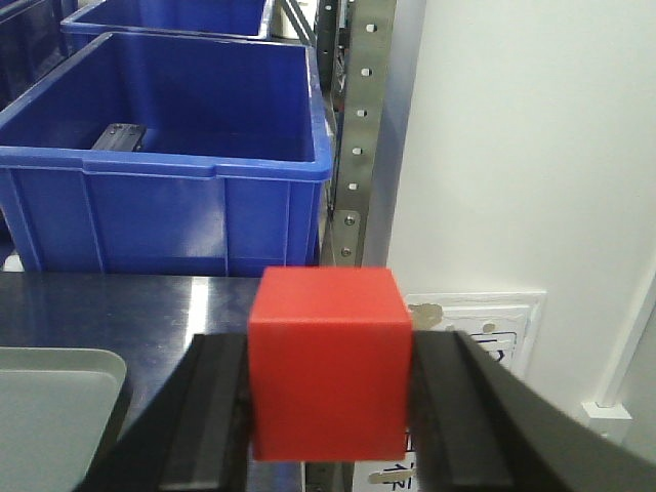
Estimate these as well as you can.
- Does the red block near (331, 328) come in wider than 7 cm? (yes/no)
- No.
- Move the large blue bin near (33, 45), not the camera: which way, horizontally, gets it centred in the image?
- Right.
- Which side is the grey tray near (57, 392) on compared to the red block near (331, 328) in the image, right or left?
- Left.
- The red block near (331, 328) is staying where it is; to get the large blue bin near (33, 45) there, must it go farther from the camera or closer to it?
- Closer.
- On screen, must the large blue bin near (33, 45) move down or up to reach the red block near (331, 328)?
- Down.
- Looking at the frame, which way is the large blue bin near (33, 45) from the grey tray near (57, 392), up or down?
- Up.
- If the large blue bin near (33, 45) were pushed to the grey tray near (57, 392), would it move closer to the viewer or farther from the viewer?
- Closer.
